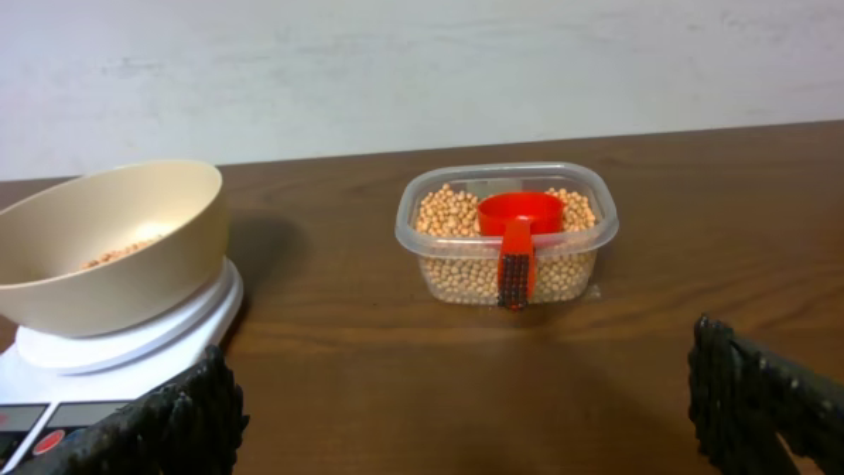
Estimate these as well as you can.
> How far should the end effector advance along its axis to be level with the bowl at (120, 207)?
28.8 centimetres
> How far left/right must the TCP travel to sit in line with the scoop at (516, 214)?
right by 5.1 centimetres
> Looking at the gripper, is the scale at (71, 378) off to its left or its right?
left
